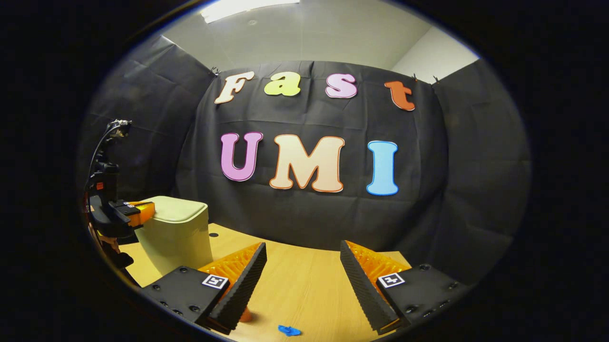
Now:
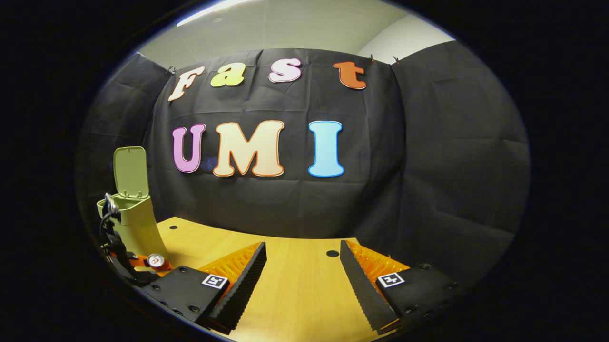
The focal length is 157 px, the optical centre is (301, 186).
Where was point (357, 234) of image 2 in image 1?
[398, 248]
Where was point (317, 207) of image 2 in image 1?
[370, 223]
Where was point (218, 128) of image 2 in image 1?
[276, 139]
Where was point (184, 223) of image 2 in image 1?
[227, 232]
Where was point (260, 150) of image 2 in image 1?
[321, 166]
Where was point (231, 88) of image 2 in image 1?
[288, 98]
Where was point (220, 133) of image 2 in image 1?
[278, 144]
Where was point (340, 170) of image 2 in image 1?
[395, 189]
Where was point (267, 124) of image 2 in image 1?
[328, 140]
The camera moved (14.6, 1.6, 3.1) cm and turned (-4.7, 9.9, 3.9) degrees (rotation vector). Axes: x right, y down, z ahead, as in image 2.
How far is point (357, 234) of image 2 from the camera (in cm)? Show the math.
Match in image 1: (398, 248)
Lens distortion: too large to triangulate
Estimated depth ≈ 74.3 cm
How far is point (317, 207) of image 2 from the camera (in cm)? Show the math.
Match in image 1: (370, 223)
Lens distortion: too large to triangulate
Estimated depth ≈ 69.9 cm
